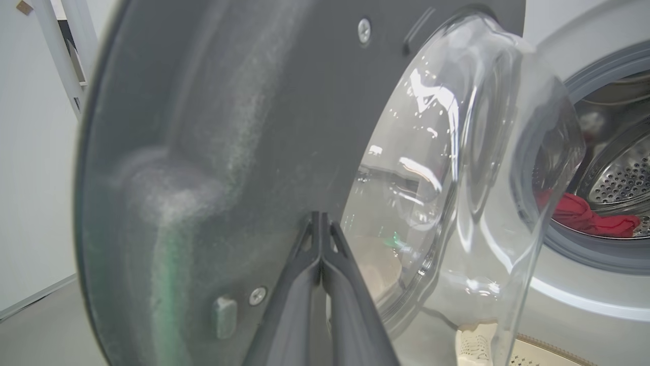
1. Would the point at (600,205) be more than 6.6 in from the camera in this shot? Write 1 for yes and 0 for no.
1
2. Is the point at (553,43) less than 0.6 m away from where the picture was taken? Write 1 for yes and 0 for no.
1
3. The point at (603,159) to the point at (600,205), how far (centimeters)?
7.9 cm
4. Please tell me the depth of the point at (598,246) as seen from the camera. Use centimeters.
37.0 cm
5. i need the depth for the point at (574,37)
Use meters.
0.290 m
